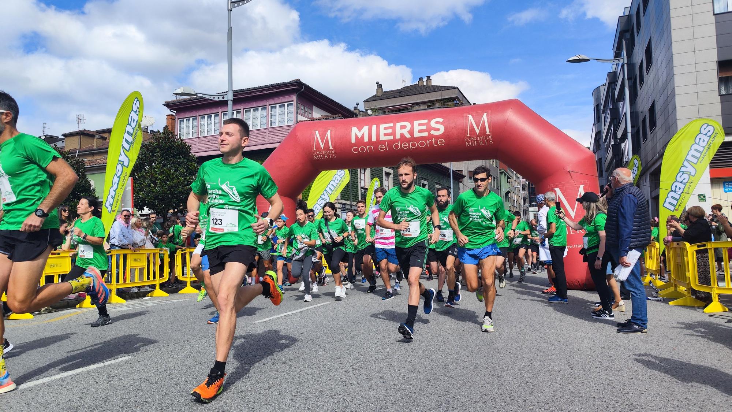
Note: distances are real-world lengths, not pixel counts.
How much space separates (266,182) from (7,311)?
6.72m

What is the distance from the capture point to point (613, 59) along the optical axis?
778 inches

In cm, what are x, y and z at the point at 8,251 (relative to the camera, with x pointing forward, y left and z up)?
(363, 256, -32)

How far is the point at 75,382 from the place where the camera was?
147 inches

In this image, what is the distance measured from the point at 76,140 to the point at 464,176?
40529mm

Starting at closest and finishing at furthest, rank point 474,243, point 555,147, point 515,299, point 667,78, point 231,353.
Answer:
1. point 231,353
2. point 474,243
3. point 515,299
4. point 555,147
5. point 667,78

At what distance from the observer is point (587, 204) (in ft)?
24.6

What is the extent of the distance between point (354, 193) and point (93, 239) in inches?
1096

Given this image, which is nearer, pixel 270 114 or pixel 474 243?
pixel 474 243

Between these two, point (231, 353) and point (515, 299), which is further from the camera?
point (515, 299)

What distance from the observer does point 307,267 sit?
9.47 meters

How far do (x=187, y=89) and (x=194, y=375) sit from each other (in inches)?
524

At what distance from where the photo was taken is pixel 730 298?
9.38m

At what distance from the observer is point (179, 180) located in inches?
1128

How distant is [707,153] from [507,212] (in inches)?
203

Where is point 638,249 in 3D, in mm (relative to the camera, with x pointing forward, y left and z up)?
(5805, -3112, -497)

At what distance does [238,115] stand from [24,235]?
29376mm

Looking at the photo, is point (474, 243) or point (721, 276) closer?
point (474, 243)

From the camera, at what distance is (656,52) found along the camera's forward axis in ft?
75.8

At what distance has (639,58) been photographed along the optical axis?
1121 inches

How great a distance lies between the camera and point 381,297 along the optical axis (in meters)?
9.47

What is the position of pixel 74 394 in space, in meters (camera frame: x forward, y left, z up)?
(3.42, 1.97, -1.27)

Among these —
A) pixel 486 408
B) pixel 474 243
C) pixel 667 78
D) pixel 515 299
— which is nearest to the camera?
pixel 486 408
